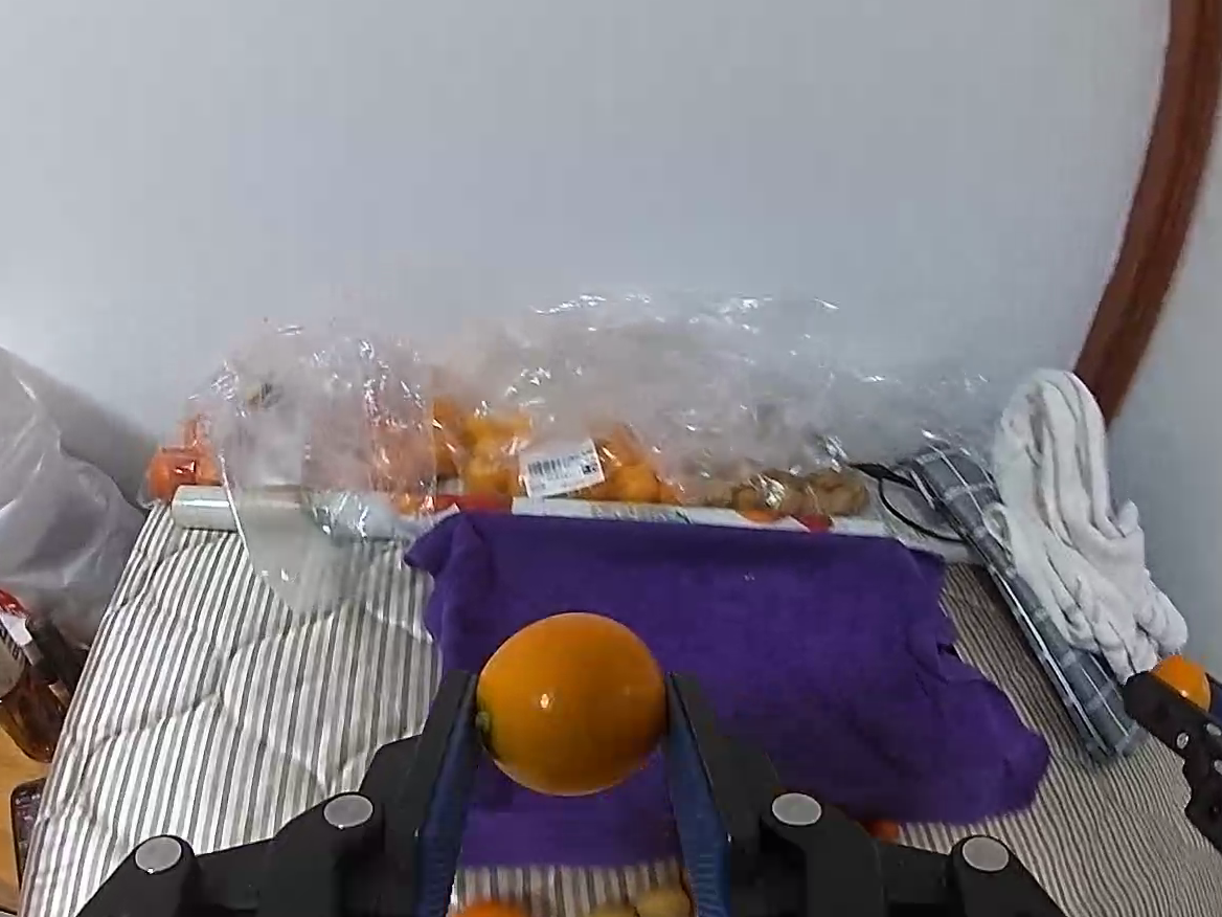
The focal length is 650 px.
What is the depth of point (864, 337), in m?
0.541
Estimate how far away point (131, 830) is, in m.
0.250
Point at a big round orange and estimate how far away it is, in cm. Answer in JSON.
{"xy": [570, 697], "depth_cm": 10.1}
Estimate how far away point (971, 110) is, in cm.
39.5
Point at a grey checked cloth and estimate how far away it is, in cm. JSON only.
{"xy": [948, 475], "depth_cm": 48.5}
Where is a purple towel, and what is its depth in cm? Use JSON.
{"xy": [815, 646], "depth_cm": 40.4}
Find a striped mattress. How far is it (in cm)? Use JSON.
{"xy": [222, 712], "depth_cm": 31.7}
